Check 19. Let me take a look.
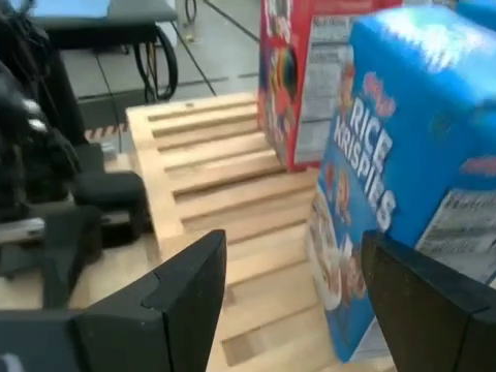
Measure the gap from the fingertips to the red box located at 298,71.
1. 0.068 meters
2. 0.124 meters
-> 2.
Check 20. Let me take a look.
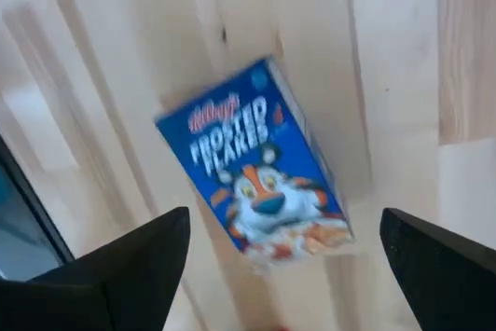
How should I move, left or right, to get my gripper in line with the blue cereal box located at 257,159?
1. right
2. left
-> 2.
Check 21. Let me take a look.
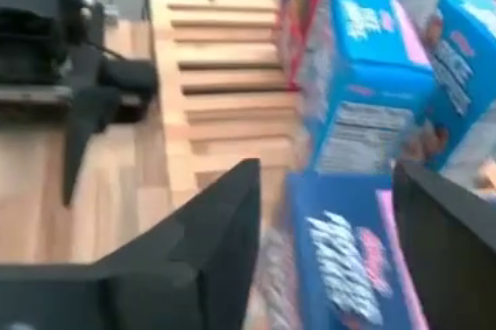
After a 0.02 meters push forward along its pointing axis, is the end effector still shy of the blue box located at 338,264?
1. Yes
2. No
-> 2.
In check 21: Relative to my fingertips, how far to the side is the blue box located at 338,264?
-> right 0.005 meters
